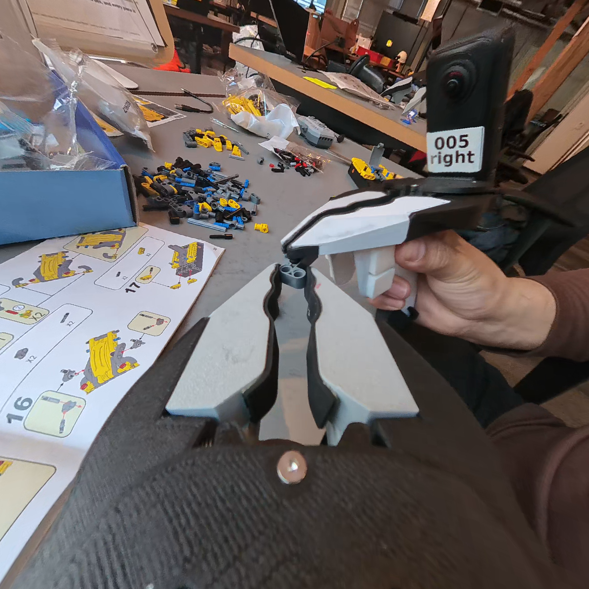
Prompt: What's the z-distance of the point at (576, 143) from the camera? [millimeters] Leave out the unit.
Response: 4299

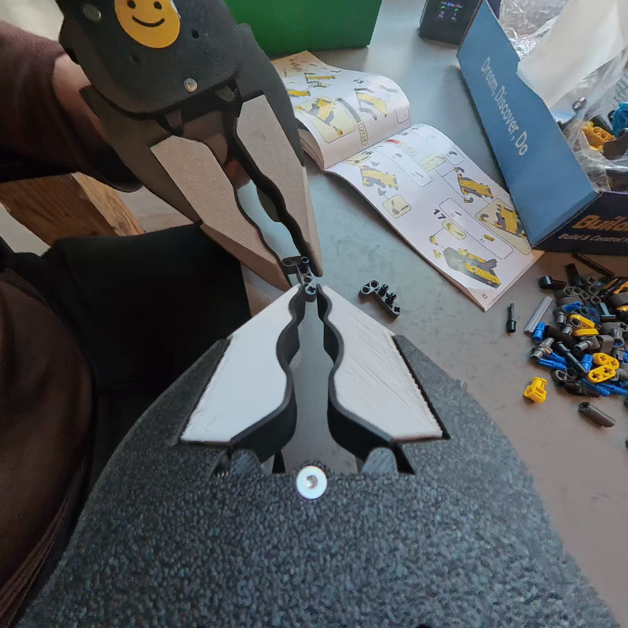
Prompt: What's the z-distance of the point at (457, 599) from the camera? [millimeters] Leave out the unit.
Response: 38

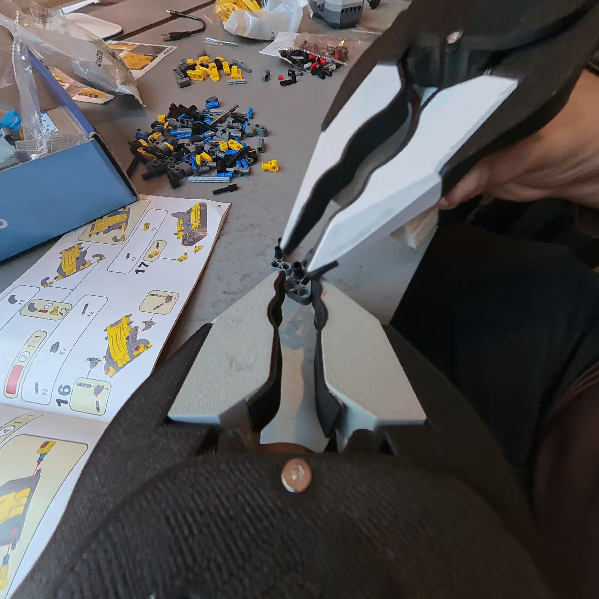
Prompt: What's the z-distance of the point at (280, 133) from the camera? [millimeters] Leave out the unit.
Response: 282

